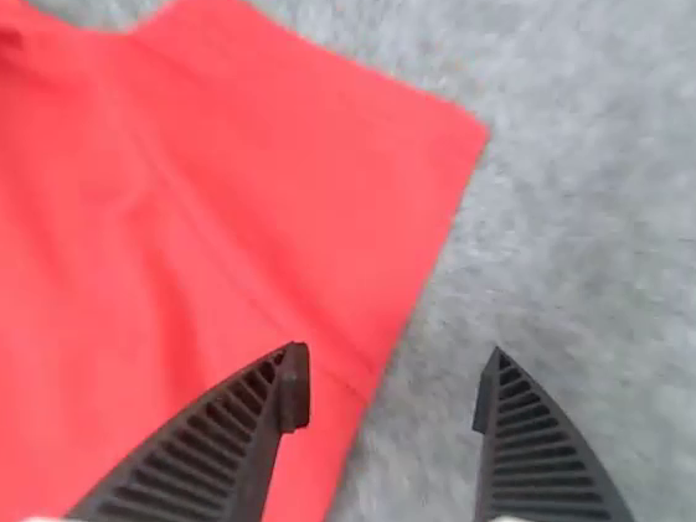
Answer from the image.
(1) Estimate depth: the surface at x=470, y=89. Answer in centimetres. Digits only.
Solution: 19.3
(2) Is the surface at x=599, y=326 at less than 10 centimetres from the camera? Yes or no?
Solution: No.
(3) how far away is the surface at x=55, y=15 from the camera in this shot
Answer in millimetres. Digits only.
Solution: 181
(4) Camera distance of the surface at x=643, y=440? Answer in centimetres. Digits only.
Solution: 18.2
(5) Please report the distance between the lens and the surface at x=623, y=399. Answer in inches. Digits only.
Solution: 7.2
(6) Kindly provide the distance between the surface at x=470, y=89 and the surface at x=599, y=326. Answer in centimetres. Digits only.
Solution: 9.1
